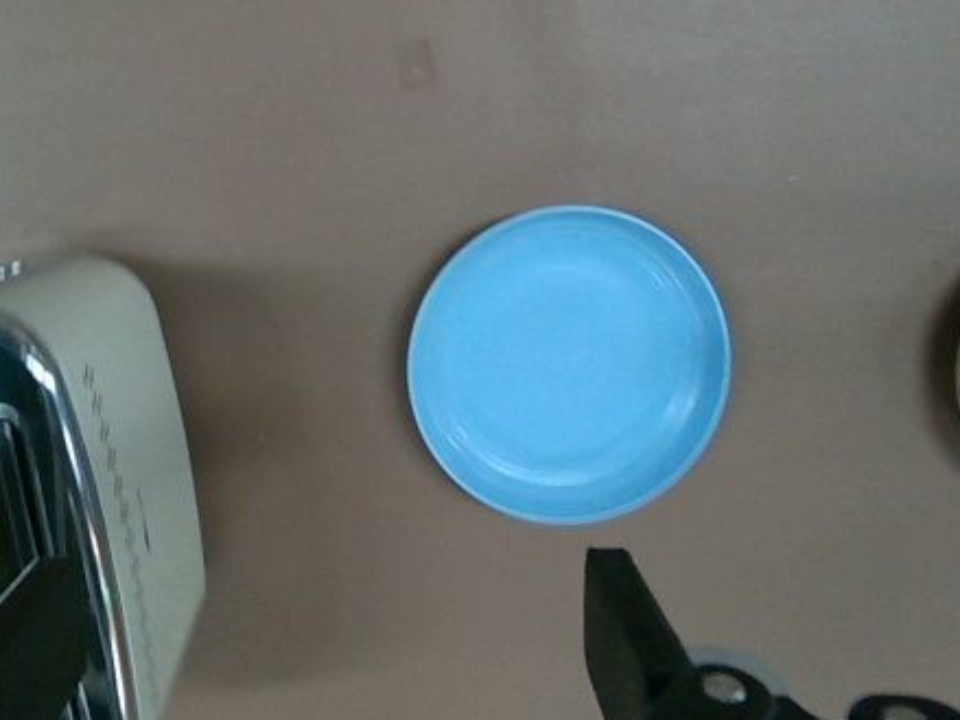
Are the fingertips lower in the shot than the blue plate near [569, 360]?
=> yes
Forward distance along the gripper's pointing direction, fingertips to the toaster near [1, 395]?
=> ~17.9 cm
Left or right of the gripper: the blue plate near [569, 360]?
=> right
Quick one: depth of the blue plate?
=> ~53.4 cm
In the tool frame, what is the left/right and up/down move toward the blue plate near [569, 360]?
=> 12.0 cm to the right; 3.9 cm down
